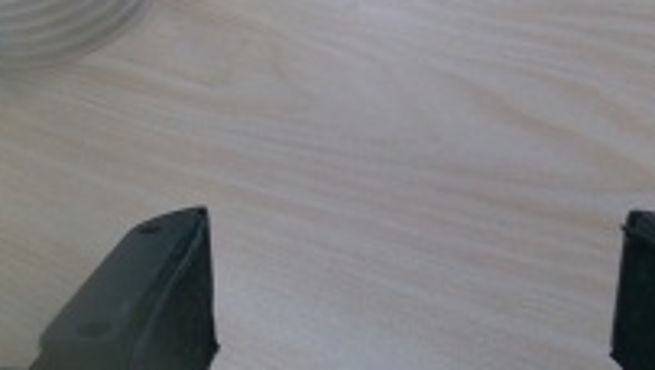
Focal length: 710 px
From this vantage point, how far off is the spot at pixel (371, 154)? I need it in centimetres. 18.8 centimetres
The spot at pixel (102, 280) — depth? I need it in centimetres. 8.2 centimetres
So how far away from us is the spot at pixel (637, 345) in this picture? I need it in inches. 3.7 inches
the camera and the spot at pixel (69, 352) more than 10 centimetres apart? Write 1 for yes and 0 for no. 0
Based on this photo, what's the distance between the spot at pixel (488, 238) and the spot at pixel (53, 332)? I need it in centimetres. 11.5 centimetres
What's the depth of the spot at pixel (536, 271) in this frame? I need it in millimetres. 157 millimetres
